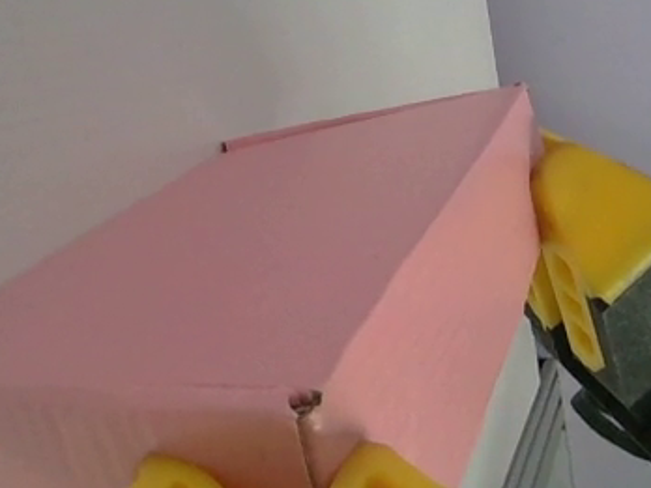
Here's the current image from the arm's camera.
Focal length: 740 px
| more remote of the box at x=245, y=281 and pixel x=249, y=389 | the box at x=245, y=281 |
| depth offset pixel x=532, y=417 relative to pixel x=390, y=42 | 0.273 m |
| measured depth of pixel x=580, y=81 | 0.657 m |
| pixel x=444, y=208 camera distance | 0.133 m |
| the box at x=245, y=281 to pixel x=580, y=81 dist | 0.603 m |
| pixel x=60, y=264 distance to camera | 0.169 m |
